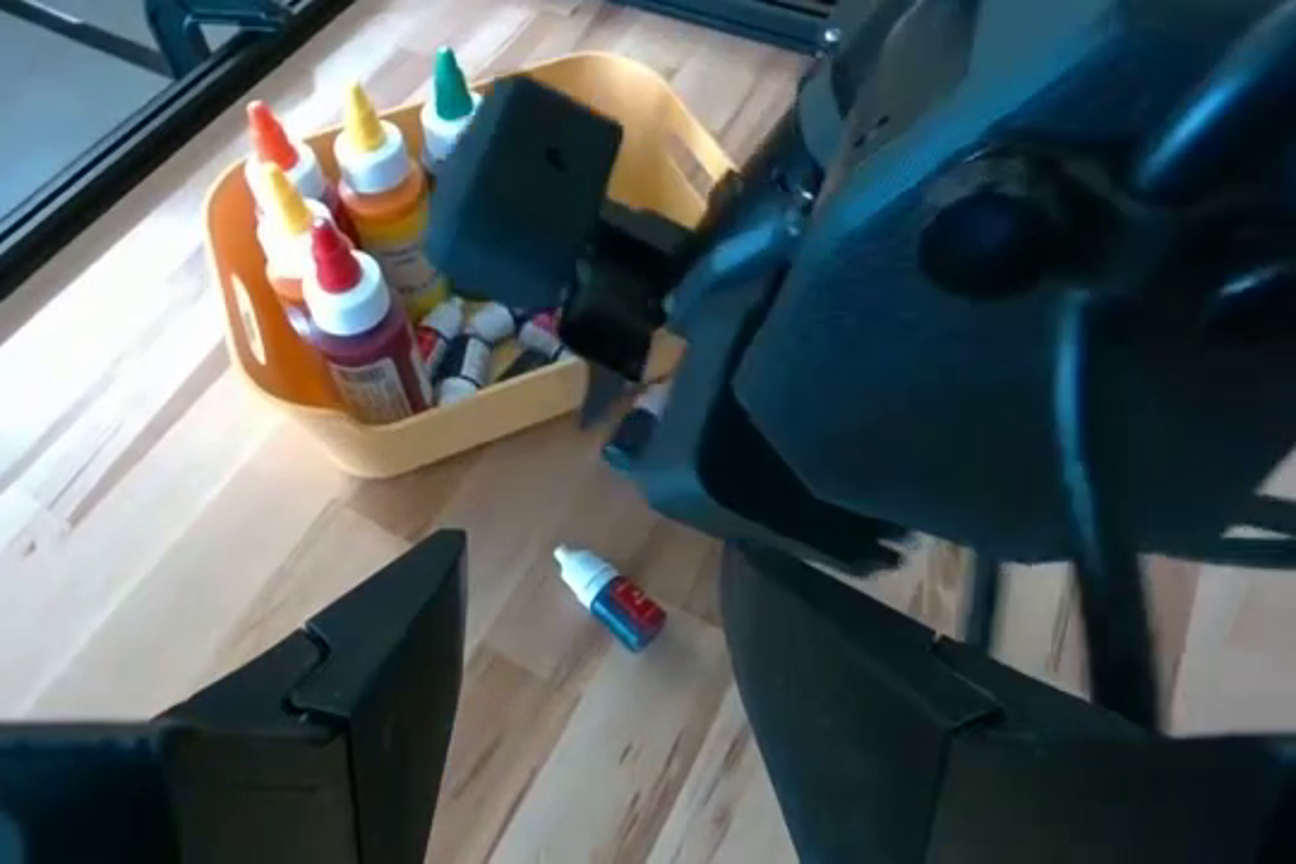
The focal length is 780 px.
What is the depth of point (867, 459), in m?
0.112
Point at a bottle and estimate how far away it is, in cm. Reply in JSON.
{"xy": [380, 171], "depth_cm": 30.4}
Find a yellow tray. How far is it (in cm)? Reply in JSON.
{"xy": [673, 159], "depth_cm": 33.8}
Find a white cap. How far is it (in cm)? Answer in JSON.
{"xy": [589, 572], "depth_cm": 29.4}
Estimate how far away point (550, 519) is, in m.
0.324
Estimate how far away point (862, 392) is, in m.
0.105
